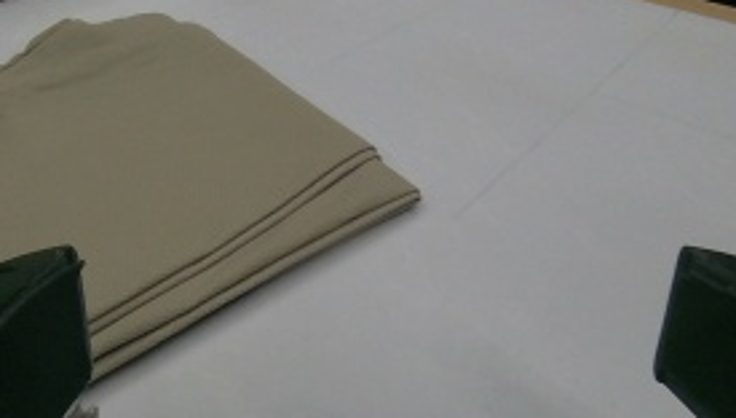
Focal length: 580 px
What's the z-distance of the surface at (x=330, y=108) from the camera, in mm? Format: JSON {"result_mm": 283}
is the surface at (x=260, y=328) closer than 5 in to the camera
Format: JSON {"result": false}
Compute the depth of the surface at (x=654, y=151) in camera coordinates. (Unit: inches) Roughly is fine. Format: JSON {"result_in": 11}
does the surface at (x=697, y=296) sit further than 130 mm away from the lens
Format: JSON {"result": false}
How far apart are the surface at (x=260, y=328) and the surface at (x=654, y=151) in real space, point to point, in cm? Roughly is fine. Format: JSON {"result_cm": 20}
